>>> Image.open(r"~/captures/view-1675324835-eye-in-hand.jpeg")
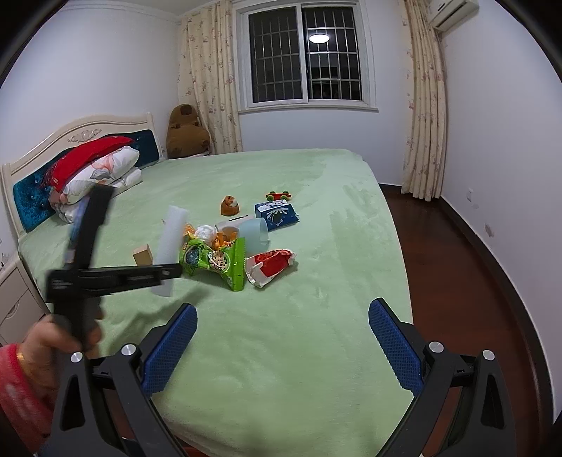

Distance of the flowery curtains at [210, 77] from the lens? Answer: 1.83 metres
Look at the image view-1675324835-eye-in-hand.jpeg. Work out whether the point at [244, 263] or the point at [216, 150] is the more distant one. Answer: the point at [216, 150]
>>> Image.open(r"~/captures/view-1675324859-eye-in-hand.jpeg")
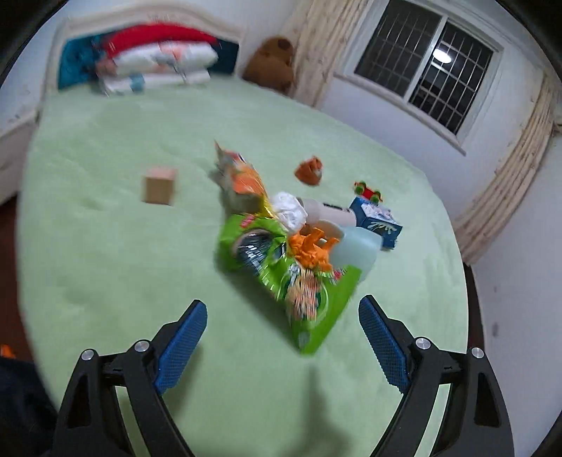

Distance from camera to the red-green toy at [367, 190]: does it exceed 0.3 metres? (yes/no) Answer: yes
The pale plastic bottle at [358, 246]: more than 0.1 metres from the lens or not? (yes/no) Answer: yes
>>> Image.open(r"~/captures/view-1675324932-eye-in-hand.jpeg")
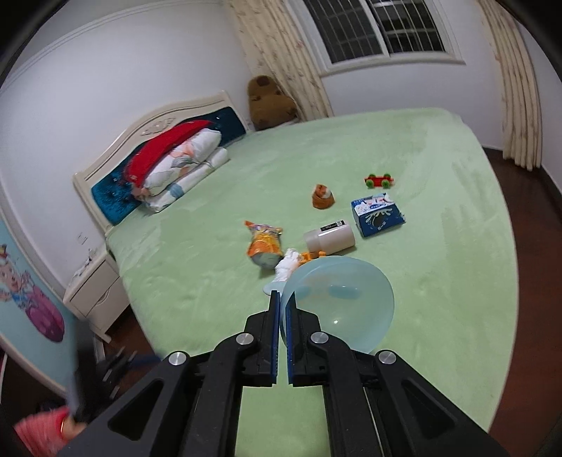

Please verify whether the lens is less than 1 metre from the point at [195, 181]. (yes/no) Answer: no
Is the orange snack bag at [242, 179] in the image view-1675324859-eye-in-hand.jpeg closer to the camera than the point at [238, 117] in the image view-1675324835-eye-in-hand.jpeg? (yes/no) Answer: yes
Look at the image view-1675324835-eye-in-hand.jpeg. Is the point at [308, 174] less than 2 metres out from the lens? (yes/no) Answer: yes
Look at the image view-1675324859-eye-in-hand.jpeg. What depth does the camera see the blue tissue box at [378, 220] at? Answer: 0.28 metres
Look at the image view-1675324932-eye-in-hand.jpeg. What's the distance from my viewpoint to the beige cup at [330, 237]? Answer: 0.33 metres
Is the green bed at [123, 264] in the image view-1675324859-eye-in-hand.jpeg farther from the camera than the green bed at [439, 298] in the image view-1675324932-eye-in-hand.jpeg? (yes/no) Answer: no
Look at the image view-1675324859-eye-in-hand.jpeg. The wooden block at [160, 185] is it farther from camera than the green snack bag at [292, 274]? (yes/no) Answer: yes
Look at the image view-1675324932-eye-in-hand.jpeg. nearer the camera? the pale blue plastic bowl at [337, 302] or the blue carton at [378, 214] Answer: the pale blue plastic bowl
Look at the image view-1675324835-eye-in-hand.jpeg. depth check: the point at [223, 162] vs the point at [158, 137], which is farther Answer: the point at [158, 137]
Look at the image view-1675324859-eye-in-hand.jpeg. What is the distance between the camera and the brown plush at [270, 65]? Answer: 1.63 metres
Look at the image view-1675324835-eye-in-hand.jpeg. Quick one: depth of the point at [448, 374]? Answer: 0.05 metres
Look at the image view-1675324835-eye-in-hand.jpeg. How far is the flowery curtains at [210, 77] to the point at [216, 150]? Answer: 0.93 metres
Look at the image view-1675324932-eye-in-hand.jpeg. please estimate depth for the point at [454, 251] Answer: 0.25 metres
